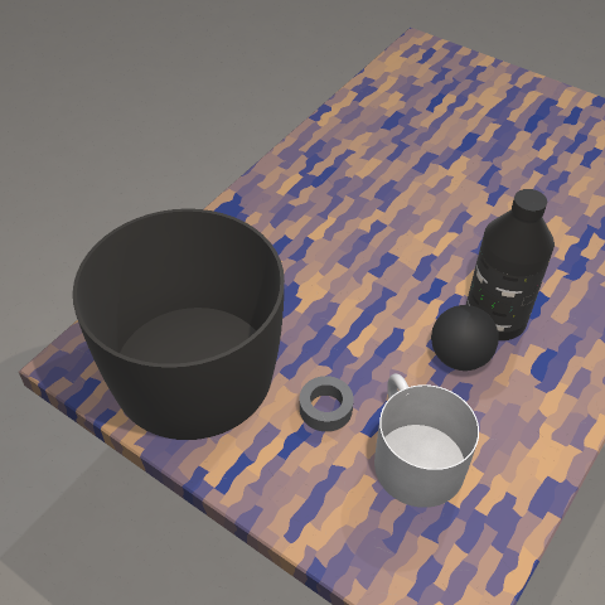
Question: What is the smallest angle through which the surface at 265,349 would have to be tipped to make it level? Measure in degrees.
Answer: 87°

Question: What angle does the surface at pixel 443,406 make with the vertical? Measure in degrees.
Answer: 0°

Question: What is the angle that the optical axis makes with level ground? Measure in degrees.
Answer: 50°

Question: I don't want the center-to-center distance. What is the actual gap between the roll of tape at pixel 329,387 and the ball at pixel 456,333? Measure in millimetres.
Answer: 96 millimetres

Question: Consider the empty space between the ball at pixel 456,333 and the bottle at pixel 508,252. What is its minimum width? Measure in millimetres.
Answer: 5 millimetres

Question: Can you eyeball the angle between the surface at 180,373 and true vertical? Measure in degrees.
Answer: 0°

